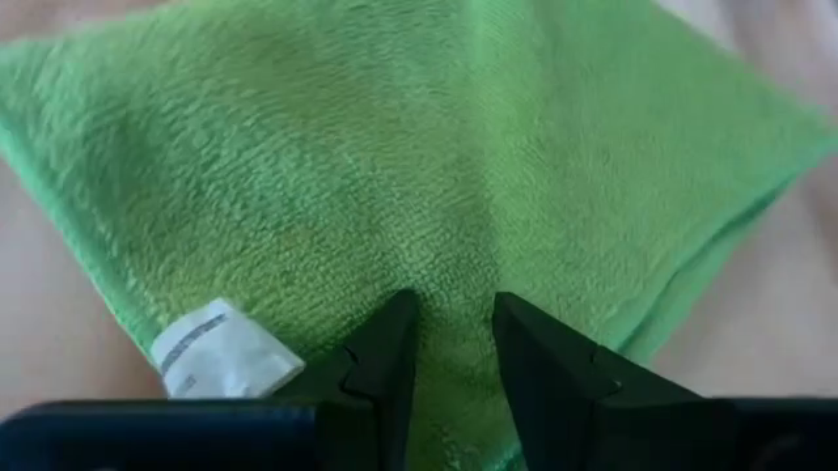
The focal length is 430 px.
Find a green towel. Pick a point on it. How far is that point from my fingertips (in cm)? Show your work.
Where the fingertips would meet: pixel (461, 313), depth ≈ 11.0 cm
Green towel: pixel (432, 169), depth ≈ 12.4 cm
Forward = object depth − fingertip depth = 12.4 − 11.0 = 1.4 cm
Right of the fingertips ≈ -0.7 cm
Down from the fingertips ≈ -3.9 cm
Total distance = √(forward² + right² + down²) = √(1.4² + (-0.7)² + (-3.9)²) = 4.2 cm
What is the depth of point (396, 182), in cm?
11.9
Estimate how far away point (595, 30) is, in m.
0.160
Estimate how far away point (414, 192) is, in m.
0.120
